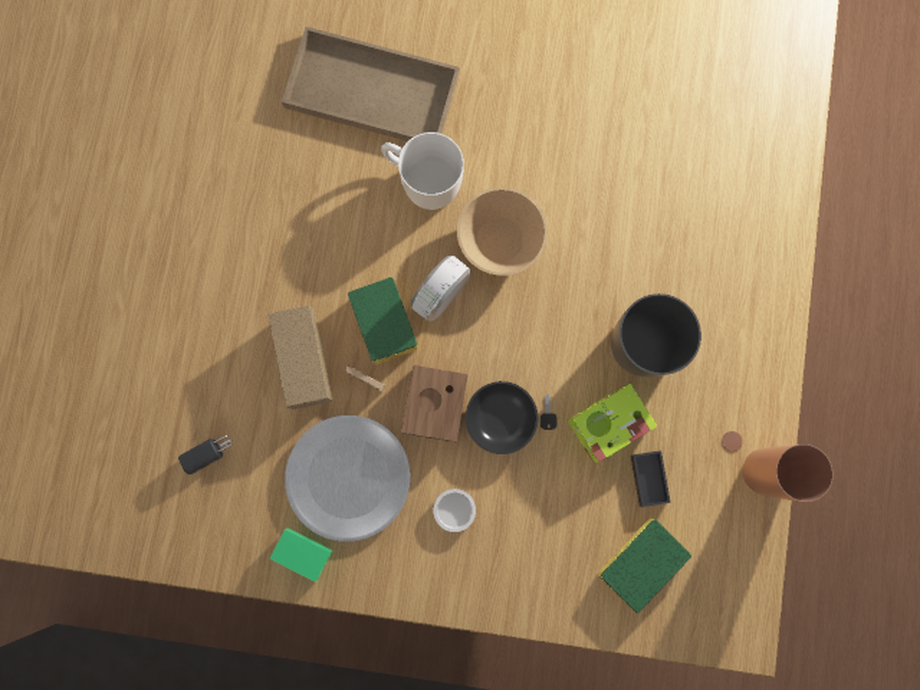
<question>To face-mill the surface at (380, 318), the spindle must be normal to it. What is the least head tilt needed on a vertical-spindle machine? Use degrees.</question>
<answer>0</answer>
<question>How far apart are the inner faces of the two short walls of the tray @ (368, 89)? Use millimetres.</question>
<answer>206</answer>
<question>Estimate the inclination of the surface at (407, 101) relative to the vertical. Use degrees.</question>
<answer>90</answer>
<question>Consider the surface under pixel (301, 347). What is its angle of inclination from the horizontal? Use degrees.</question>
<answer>0</answer>
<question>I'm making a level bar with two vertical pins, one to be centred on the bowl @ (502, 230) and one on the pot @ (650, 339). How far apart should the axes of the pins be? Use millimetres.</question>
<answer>234</answer>
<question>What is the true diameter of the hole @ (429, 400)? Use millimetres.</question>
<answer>30</answer>
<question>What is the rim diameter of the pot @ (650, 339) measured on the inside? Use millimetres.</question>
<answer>95</answer>
